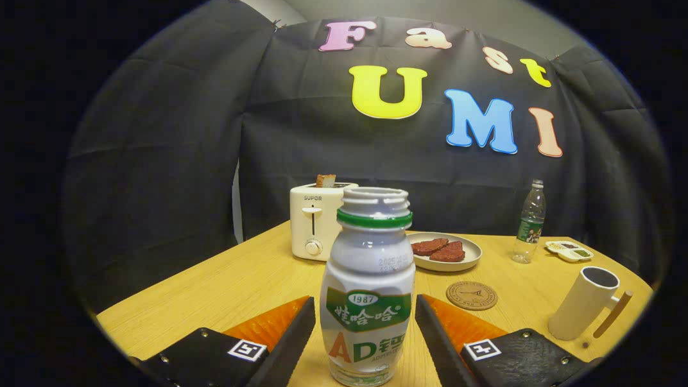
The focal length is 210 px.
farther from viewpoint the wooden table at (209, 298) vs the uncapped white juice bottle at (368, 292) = wooden table
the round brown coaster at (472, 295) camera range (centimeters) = 23.8
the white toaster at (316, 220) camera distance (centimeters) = 38.3
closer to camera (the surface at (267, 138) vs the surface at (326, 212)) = surface at (326, 212)
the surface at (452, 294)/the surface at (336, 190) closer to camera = surface at (452, 294)
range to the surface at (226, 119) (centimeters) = 69.6
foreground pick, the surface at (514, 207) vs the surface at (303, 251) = surface at (303, 251)
